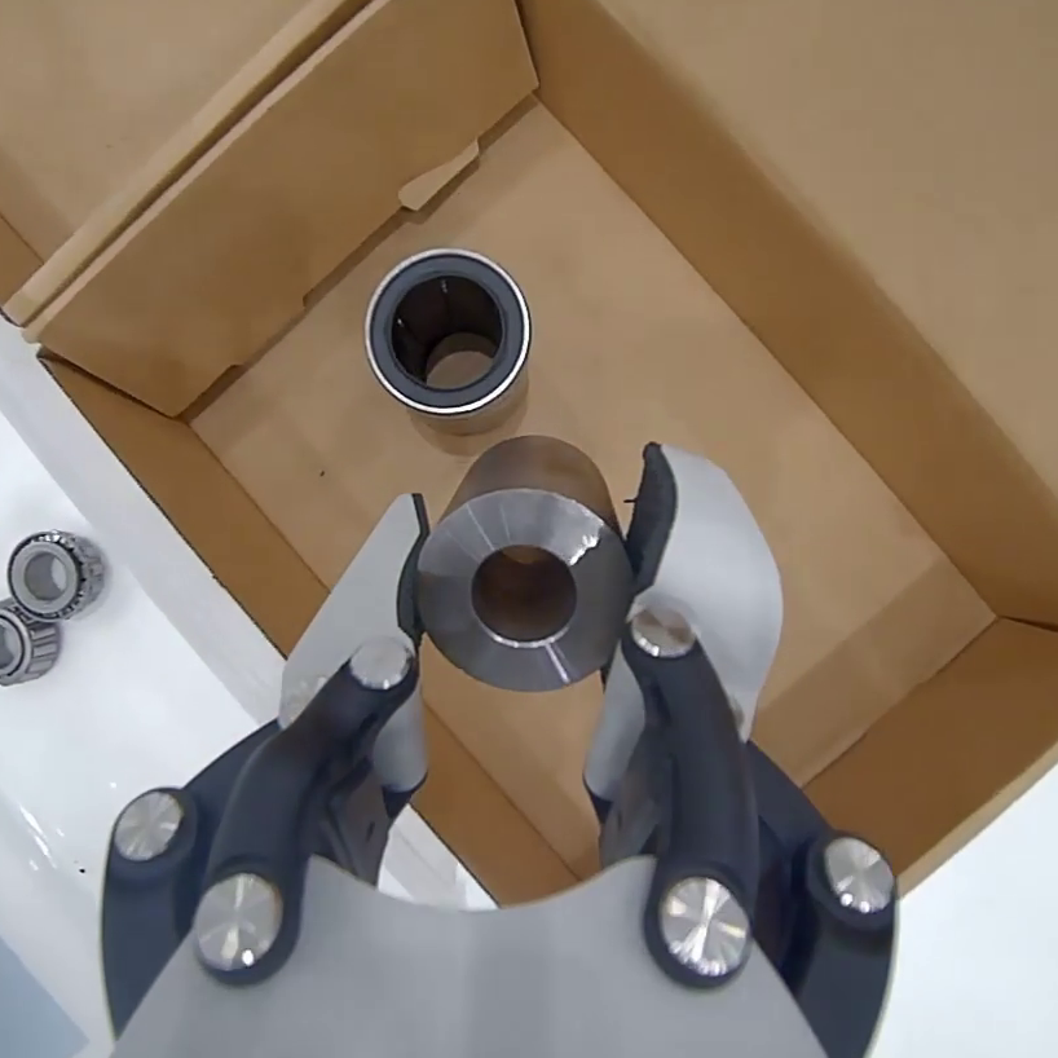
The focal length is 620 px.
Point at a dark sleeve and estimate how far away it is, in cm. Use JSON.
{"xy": [449, 333], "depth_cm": 22.8}
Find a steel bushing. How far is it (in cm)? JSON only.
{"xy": [520, 585], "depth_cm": 11.4}
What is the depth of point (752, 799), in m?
0.07
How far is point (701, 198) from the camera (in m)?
0.20
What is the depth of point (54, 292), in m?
0.20
